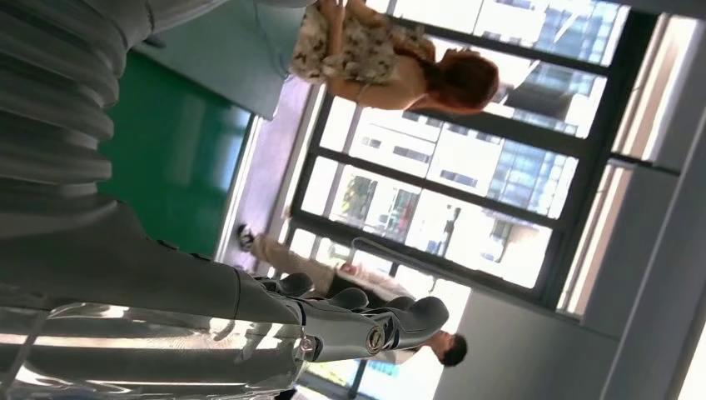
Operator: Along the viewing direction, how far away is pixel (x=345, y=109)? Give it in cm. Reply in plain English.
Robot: The z-distance from the camera to pixel (x=345, y=109) is 252.3 cm.
